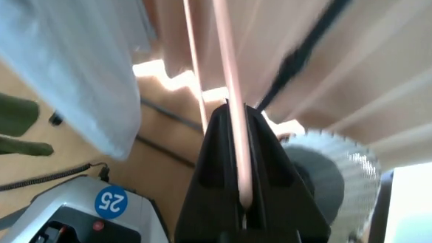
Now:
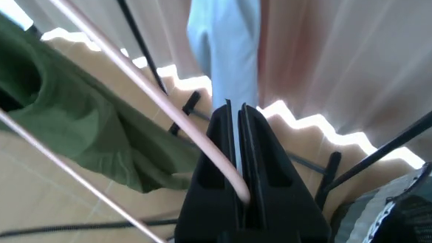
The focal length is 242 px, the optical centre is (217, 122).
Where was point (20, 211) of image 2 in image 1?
out of view
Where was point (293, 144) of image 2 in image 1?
[198, 115]
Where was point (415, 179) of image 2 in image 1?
hidden
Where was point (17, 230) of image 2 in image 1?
out of view
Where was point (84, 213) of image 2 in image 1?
out of view
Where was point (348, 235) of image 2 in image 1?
hidden
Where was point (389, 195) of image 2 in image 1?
hidden
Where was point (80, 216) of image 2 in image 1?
out of view
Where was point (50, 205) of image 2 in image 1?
out of view
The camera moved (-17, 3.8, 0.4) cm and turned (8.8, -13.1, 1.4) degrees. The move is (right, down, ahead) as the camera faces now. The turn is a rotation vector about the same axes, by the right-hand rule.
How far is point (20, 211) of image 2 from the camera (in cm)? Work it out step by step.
Same point in image 1: out of view, so can't triangulate
Depth by eye ≈ 110.0 cm
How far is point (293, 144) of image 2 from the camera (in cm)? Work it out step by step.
Same point in image 1: (198, 115)
Lens distortion: small
Corrected for the turn = (198, 115) rotated by (-8.8, 13.1, -1.4) degrees = (254, 152)
Parallax in x = 254 - 293 = -39 px
Pixels from centre = 254 - 217 = 37 px
Depth = (focal length · move right - pixels from centre · move ahead) / parallax = (242 · (-17) - 37 · 0.4) / (-39) = (-4114 - 14.8) / (-39) = -4128.8 / (-39) = 105.9 cm
